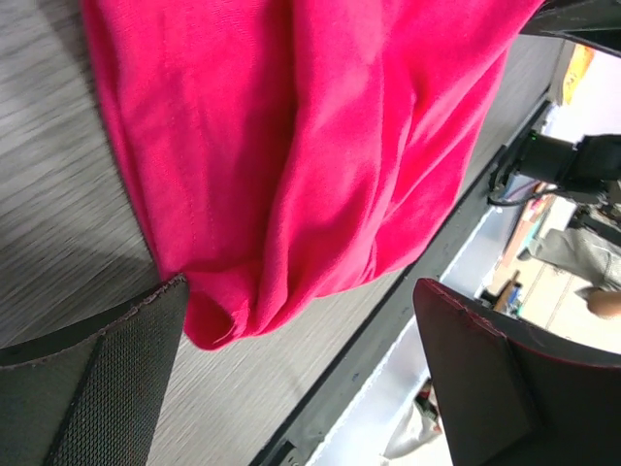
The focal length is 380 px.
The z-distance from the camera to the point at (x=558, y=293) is 374 centimeters.
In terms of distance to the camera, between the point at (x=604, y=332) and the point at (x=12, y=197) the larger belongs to the point at (x=604, y=332).
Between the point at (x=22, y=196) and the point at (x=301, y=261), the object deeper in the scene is the point at (x=301, y=261).
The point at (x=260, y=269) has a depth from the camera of 15 centimeters.
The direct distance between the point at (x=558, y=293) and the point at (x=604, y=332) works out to 53 centimeters.
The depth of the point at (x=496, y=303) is 308 centimeters.
